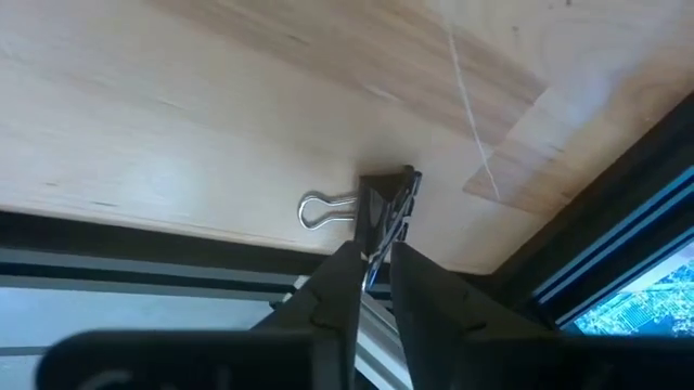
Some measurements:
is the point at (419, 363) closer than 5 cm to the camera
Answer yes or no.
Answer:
No
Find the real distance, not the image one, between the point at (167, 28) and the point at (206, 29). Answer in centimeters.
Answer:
I'd say 0.7 cm.
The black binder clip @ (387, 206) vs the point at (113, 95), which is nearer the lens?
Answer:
The point at (113, 95) sits closer.
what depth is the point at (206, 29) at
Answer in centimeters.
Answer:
Roughly 6.9 cm.
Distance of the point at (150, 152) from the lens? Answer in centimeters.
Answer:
8.4 cm or so.
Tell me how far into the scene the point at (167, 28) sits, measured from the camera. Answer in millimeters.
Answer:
I'd estimate 67 mm.
